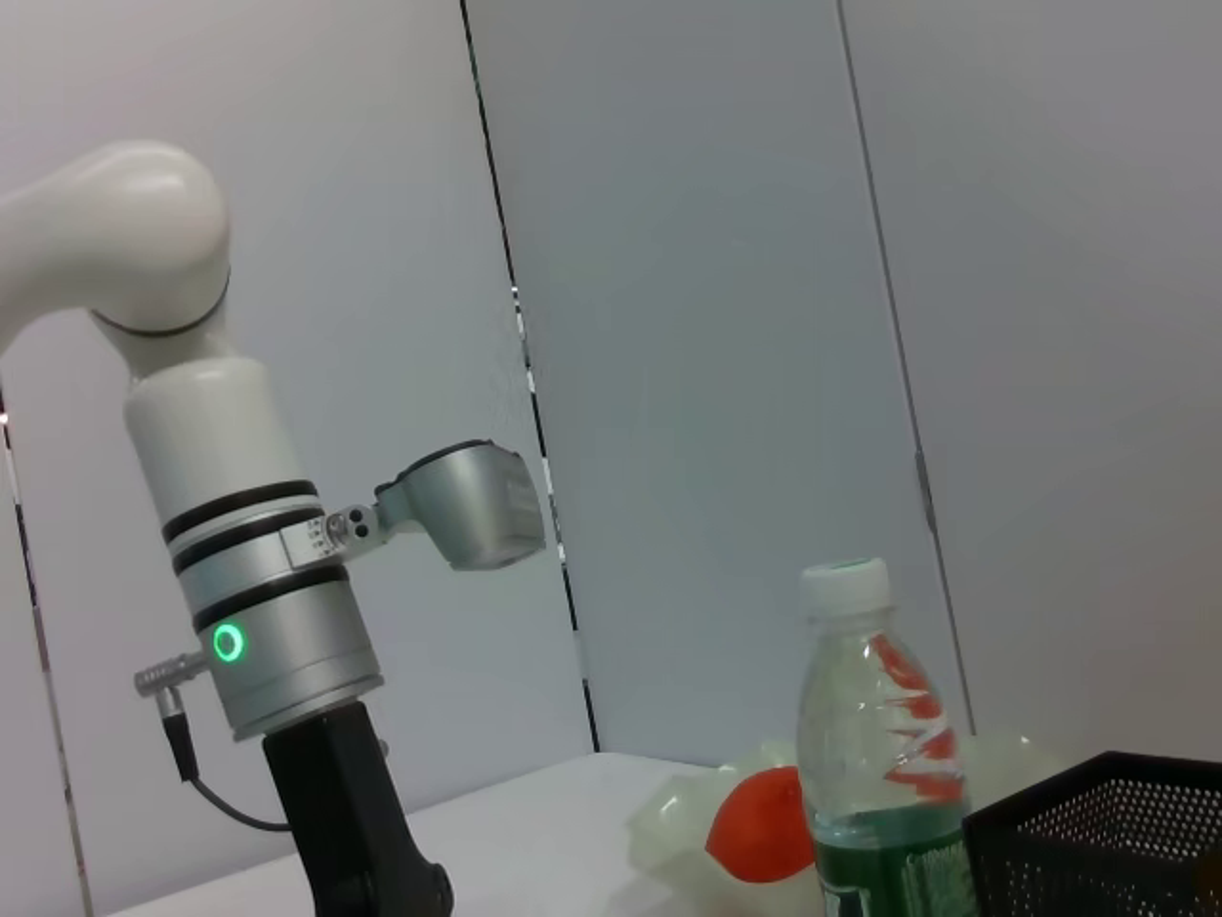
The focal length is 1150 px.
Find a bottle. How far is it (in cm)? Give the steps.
Pixel: (884, 793)
Endpoints: (799, 755), (953, 732)
Span in pixels = √((953 − 799)² + (755 − 732)²) = 156 px
Actual span ≈ 5.6 cm
Depth = focal length × actual span ÷ span in pixels = 1150 × 5.6 ÷ 156 = 41.3 cm
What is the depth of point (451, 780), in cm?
93.0
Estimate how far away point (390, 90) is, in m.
0.969
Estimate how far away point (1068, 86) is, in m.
0.575
